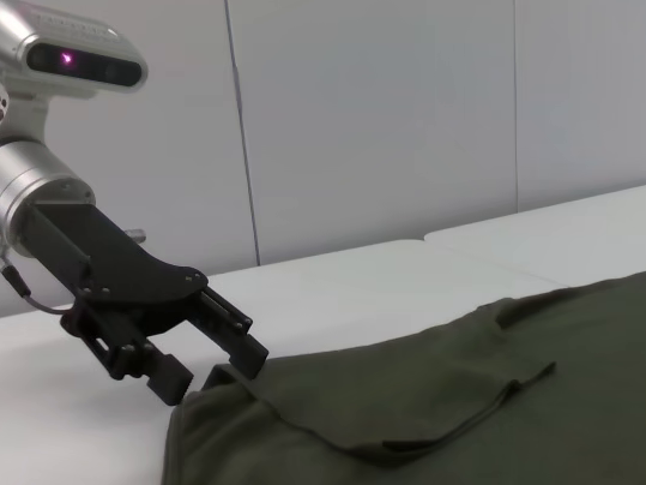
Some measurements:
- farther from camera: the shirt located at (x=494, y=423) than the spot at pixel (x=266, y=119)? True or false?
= false
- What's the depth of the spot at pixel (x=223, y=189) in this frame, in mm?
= 851
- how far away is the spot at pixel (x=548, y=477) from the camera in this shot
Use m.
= 0.367
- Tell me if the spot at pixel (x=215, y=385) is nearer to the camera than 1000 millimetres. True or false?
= true
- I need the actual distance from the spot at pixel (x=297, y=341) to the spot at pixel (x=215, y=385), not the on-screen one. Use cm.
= 11.5
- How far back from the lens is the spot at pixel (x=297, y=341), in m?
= 0.611
